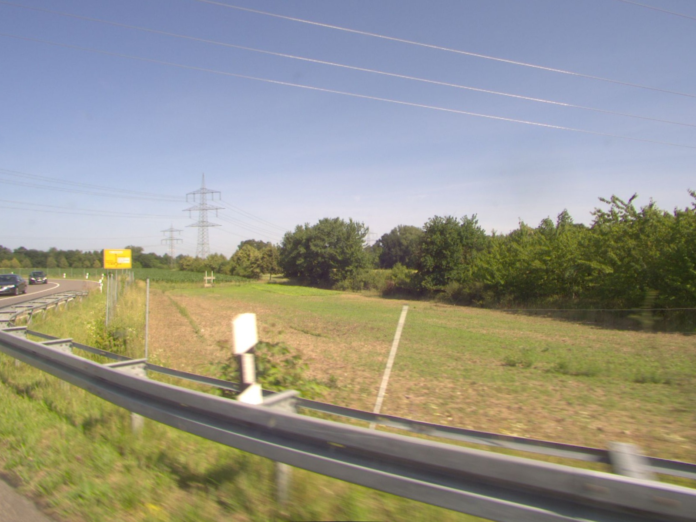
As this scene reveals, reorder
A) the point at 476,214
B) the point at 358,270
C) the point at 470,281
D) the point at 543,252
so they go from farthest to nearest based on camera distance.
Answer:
the point at 358,270
the point at 476,214
the point at 470,281
the point at 543,252

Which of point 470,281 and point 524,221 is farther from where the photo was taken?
point 524,221

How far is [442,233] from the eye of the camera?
128 feet

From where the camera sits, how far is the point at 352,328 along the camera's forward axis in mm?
18134

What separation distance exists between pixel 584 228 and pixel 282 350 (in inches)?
737

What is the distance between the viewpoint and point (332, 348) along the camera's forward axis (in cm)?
1322

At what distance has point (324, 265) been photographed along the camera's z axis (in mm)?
57218

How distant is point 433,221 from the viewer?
37.8 m

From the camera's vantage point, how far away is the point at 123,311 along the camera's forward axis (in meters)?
18.4

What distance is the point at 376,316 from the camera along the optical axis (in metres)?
23.8

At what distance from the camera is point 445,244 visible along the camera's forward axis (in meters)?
36.4

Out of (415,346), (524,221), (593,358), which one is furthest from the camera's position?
(524,221)

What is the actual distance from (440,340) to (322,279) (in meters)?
43.1

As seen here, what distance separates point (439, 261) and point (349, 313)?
46.0 ft

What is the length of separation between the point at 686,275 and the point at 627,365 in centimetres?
1002

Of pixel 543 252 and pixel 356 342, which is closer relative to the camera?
pixel 356 342

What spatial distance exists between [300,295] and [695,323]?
32.4 m

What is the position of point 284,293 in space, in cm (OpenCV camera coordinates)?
(-696, 346, 4664)

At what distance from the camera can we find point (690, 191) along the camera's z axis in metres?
17.9

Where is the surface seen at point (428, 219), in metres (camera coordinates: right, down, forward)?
(7.13, -3.51, 38.33)

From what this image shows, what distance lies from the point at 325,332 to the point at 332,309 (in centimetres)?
1118

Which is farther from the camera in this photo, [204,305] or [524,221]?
[524,221]

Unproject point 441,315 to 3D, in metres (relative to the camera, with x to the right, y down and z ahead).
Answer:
(5.27, 2.93, 24.18)
